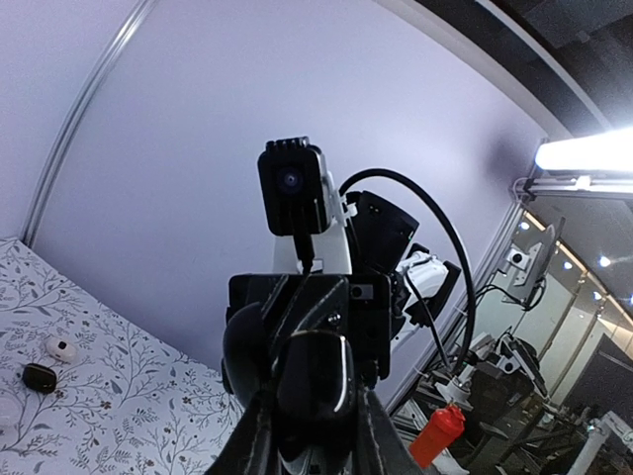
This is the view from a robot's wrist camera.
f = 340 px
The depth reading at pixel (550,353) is 336.7 cm.
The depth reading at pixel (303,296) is 16.0 cm.
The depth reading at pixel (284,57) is 67.2 cm.
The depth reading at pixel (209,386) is 61.4 cm.
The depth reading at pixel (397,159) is 71.6 cm.
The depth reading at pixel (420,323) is 51.7 cm.
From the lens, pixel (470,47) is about 200.1 cm away.
